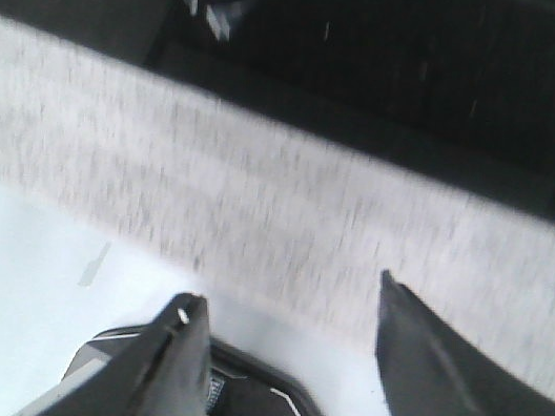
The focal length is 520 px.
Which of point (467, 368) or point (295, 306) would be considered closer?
point (467, 368)

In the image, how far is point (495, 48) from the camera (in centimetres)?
24.9

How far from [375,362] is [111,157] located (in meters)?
0.203

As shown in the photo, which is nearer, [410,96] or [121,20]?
[410,96]

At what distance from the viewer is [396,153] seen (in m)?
0.245

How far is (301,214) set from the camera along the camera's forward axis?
0.814 feet

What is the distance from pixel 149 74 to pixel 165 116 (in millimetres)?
27

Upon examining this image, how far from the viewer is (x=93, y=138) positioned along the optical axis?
0.273 metres

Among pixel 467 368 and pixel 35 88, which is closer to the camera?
pixel 467 368

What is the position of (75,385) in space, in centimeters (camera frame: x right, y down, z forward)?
(-9.8, 8.5, 25.7)

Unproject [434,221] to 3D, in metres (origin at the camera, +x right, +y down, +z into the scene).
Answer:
(0.072, 0.006, 0.239)

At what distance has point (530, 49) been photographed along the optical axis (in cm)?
24.6

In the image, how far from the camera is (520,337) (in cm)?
22.2

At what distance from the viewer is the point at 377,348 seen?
10.6cm

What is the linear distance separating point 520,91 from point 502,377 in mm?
199

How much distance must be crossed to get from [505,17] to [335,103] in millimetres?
93

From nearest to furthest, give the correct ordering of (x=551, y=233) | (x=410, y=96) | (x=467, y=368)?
(x=467, y=368)
(x=551, y=233)
(x=410, y=96)

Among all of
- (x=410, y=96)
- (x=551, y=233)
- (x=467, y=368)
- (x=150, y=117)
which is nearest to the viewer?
(x=467, y=368)

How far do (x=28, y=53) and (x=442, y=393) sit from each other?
11.58 inches

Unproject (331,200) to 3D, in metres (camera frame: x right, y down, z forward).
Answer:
(0.026, -0.004, 0.248)

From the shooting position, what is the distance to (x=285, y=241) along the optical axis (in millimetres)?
246

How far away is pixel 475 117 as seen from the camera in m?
0.243

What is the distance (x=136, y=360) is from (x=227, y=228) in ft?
0.549
